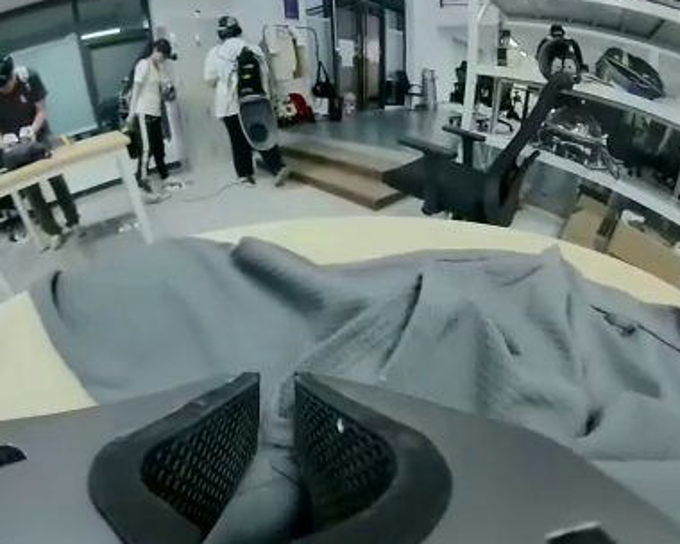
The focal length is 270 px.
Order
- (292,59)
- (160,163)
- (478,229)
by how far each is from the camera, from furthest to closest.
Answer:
(292,59) → (160,163) → (478,229)

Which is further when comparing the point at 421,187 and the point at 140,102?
the point at 140,102

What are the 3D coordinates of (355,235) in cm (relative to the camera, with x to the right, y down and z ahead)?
(1.6, -3.6, 27.1)

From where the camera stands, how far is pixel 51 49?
4.473 ft

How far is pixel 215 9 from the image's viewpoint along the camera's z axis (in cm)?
228.0

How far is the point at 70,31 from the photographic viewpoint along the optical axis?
141.7 cm

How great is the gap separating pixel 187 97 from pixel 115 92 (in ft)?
3.569

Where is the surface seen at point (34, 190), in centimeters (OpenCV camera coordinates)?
(-217.4, -55.7, 113.4)

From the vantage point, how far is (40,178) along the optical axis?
0.712 meters

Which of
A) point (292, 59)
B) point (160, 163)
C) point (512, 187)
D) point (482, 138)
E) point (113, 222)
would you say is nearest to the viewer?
point (512, 187)

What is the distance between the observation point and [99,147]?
87.2 centimetres

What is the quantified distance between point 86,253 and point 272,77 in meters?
3.253

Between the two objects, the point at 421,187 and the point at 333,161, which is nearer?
the point at 421,187

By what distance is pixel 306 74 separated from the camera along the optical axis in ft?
11.313

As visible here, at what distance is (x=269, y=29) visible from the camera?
9.047 ft

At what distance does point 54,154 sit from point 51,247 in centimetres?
107.8

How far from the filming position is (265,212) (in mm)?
2001

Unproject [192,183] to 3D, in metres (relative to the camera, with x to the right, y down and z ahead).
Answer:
(-1.525, -0.931, 2.465)

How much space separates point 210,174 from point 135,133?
0.936m

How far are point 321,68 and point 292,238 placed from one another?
4.822m

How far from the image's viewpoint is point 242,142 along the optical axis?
226.6 cm

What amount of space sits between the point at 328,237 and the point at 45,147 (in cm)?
185.8
